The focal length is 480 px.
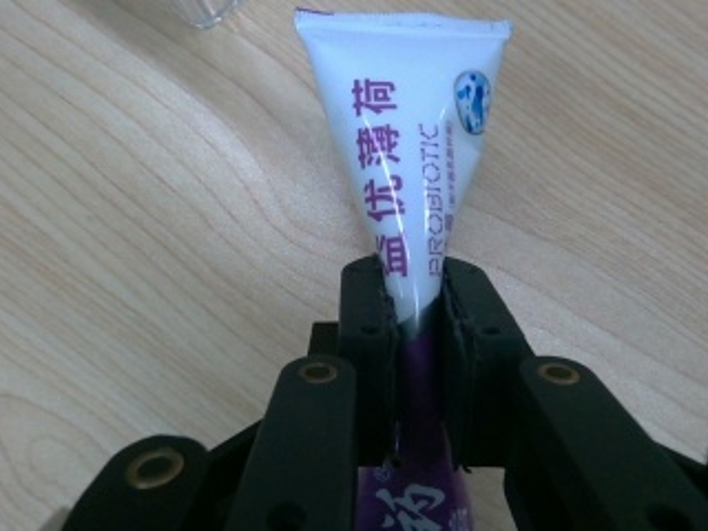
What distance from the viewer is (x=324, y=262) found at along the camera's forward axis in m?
0.139

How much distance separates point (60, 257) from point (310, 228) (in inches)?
2.97

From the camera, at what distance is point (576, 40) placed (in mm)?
142

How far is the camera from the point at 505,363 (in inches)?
2.85

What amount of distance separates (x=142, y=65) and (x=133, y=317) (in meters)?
0.079

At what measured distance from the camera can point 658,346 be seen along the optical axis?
0.129 meters

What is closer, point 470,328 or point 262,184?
point 470,328

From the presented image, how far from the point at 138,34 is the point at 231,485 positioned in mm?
146

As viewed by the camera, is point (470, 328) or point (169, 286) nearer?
point (470, 328)

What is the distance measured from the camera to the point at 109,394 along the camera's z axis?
13.8 centimetres

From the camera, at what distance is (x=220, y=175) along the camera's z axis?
145mm

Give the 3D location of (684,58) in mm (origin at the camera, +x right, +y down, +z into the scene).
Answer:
(98, -61, 139)

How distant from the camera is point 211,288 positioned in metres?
0.140

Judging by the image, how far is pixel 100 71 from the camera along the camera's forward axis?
15.3cm

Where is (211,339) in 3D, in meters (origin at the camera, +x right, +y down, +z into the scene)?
(-0.041, 0.021, 0.138)

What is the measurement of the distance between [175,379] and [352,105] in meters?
0.098

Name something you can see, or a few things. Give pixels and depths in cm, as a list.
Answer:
- white tube (412, 133): 7.6 cm

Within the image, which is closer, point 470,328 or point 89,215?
point 470,328
